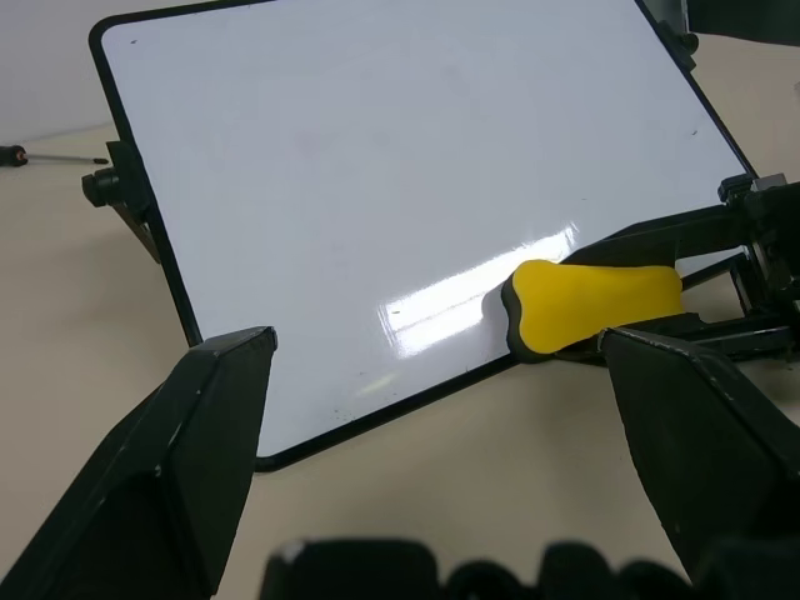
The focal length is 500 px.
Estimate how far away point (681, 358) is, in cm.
7.8
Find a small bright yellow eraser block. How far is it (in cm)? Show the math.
Position in the image: (559, 305)
Opposite edges: (509, 313), (679, 279)
Apparent size = sqrt((679 - 509)^2 + (313 - 279)^2) = 173 px
Physical size ≈ 7.1 cm
Distance from the camera = focal length * physical size / apparent size = 500 * 7.1 / 173 = 20.5 cm
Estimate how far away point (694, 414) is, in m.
0.074
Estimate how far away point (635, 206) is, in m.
0.235
